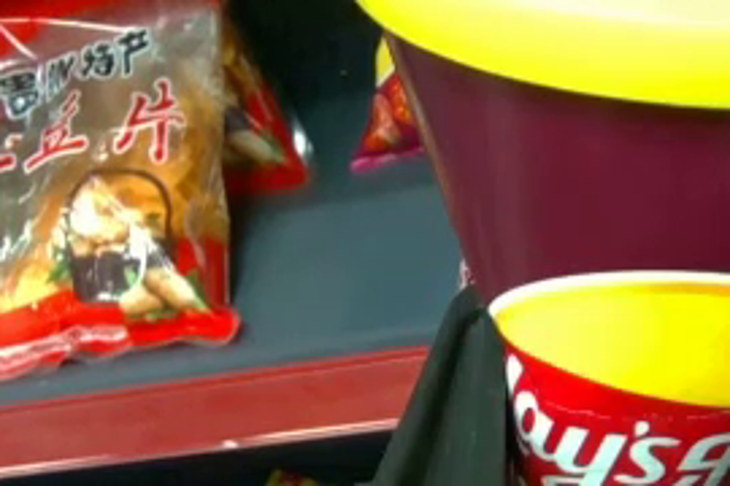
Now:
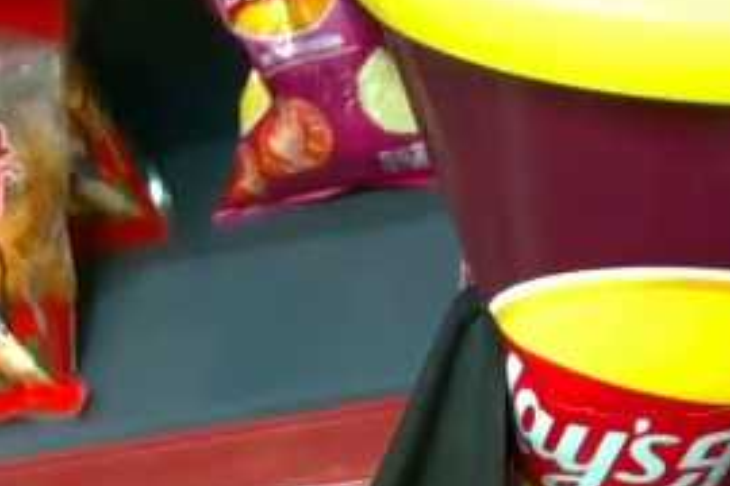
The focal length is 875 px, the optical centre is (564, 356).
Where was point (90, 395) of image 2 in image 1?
[242, 324]
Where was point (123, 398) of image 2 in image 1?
[271, 327]
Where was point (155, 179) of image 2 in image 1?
[298, 130]
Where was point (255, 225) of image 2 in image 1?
[389, 171]
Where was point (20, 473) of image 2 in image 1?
[183, 392]
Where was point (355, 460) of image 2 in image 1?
hidden
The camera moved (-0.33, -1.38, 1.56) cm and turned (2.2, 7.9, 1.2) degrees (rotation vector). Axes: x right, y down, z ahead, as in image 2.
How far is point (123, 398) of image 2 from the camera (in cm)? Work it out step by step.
In image 1: (271, 327)
Lens distortion: small
Without the rotation = (271, 327) rotated by (-2.2, -7.9, -1.2) degrees = (129, 368)
Shift in y = 368 - 398 = -30 px
Pixels from centre = 368 - 356 = 12 px
Depth = (focal length × move down - pixels from centre × move ahead) / shift = (875 × (-1.38) - 12 × 1.56) / (-30) = (-1207.5 - 18.72) / (-30) = -1226.22 / (-30) = 40.9 cm
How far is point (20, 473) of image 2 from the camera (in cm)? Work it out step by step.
In image 1: (183, 392)
Lens distortion: too large to triangulate
Depth by eye ≈ 39.8 cm
